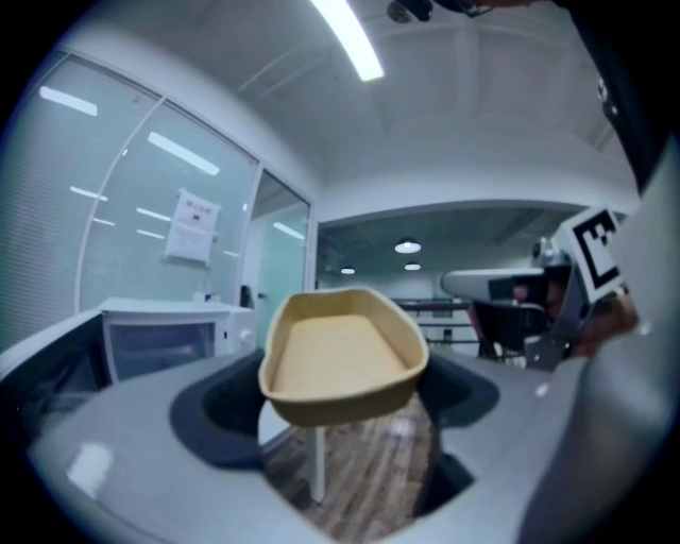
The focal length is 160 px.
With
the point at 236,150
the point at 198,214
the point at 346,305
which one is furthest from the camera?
the point at 236,150

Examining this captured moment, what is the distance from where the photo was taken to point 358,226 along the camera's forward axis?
4810mm

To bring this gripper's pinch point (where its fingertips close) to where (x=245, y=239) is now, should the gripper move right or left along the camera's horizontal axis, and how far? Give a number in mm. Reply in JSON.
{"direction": "left", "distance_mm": 818}

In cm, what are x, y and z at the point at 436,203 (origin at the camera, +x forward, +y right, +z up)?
(156.3, 105.6, 77.2)

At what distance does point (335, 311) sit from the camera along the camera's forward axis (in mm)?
174

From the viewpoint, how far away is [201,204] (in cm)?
87.9

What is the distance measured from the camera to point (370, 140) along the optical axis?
2.047 m

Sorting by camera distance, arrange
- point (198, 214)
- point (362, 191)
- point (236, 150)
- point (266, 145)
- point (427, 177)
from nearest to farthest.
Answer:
point (198, 214) < point (236, 150) < point (266, 145) < point (427, 177) < point (362, 191)

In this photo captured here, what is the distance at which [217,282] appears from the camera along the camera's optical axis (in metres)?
1.015

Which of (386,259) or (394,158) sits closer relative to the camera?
(394,158)

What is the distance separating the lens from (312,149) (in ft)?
6.850

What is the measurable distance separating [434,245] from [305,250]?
201.13 inches

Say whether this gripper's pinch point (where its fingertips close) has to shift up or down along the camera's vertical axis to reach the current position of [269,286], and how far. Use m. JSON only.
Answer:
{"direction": "down", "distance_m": 0.130}

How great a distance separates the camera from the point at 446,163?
5.055 feet

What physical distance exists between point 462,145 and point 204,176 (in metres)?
2.824

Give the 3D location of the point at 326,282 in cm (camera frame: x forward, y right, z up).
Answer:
(690.0, -64.7, -42.4)

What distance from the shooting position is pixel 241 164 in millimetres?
1145

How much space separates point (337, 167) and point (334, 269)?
3.631 metres

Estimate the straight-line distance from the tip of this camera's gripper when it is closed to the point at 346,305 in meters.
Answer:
0.066

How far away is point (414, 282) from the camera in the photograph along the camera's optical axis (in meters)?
5.586

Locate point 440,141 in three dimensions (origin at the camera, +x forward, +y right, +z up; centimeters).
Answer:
(158.7, 131.9, 175.0)

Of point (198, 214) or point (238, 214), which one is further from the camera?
point (238, 214)

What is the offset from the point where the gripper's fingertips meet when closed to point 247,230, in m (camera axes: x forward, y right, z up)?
(1.119, -0.814, 0.415)

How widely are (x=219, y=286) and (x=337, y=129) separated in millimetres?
2608

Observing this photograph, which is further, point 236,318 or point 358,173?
point 358,173

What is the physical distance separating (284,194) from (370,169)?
1218 mm

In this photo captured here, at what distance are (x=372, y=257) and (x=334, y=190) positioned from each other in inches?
173.37
